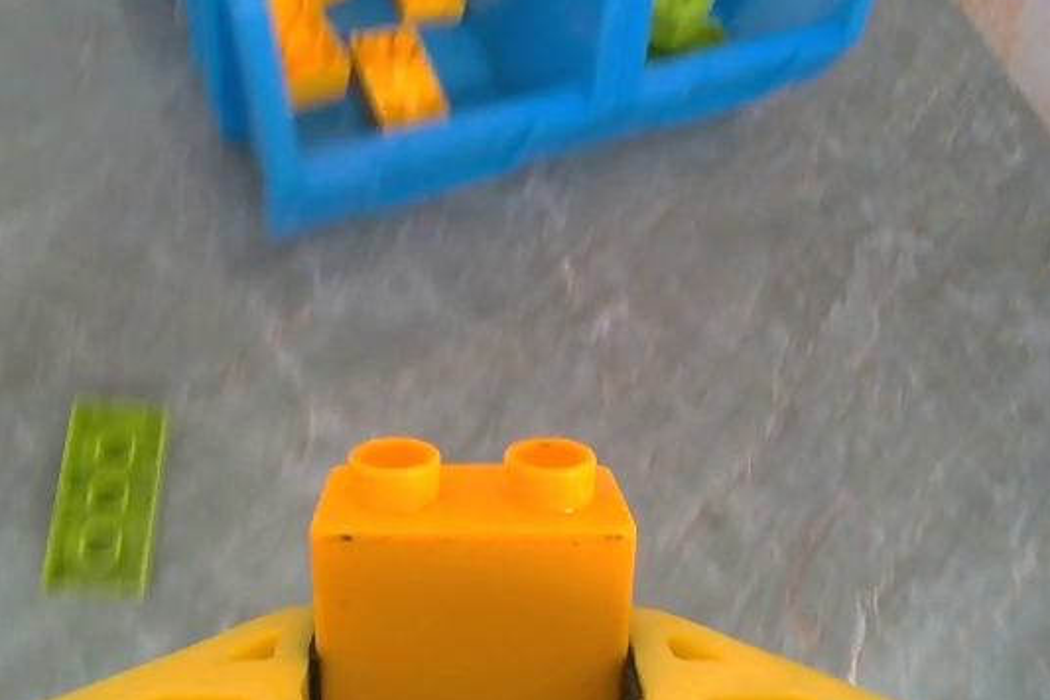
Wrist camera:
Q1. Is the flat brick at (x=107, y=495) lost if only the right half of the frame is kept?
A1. yes

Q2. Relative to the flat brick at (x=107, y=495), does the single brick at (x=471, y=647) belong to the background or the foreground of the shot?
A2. the foreground

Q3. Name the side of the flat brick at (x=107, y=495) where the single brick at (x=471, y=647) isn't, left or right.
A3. left

